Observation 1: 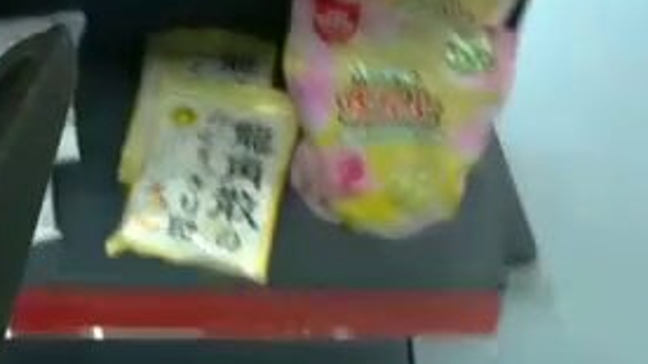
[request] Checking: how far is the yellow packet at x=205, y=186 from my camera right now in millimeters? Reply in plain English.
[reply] About 656 millimetres.
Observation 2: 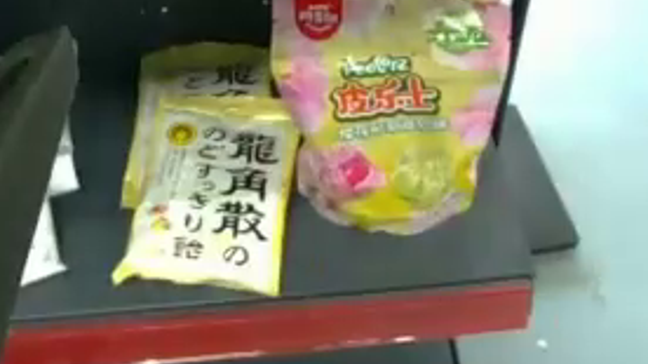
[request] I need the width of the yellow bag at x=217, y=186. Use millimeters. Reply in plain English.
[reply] I'd put it at 117 millimetres.
